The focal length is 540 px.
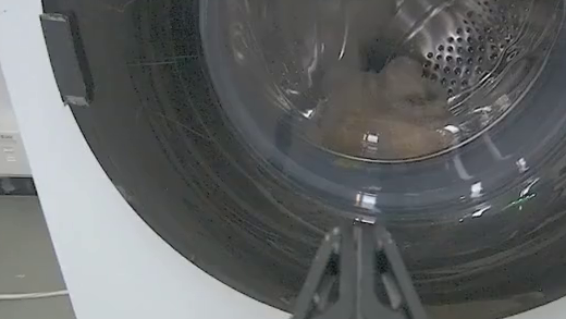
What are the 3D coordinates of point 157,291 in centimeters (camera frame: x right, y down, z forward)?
(-12.1, 12.9, 52.5)

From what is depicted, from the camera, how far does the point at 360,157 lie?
1.560 feet

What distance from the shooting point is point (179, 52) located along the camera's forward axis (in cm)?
41.1

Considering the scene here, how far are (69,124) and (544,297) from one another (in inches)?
16.30

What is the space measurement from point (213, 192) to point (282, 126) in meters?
0.08

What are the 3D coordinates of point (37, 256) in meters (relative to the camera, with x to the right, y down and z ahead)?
(-0.430, 0.175, 0.993)

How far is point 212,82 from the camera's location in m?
0.43

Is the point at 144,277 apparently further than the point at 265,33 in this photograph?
Yes

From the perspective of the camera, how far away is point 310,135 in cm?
46.8

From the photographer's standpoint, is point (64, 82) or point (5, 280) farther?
point (5, 280)

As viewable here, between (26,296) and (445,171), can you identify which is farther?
(26,296)

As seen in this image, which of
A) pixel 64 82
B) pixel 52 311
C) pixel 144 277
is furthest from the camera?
pixel 52 311

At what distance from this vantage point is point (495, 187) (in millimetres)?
437

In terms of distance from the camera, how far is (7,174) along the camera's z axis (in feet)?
3.80

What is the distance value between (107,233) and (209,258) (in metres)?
0.11

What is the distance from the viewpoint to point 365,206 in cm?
47.1

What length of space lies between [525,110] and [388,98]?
0.381 ft

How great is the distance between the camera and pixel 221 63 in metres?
0.43

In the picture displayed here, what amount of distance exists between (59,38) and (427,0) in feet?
0.87

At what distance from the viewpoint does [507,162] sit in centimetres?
43.8

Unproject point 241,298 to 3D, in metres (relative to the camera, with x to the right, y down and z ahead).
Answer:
(-0.041, 0.137, 0.519)

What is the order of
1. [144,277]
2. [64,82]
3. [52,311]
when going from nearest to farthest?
[64,82]
[144,277]
[52,311]

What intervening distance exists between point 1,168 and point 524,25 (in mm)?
1060
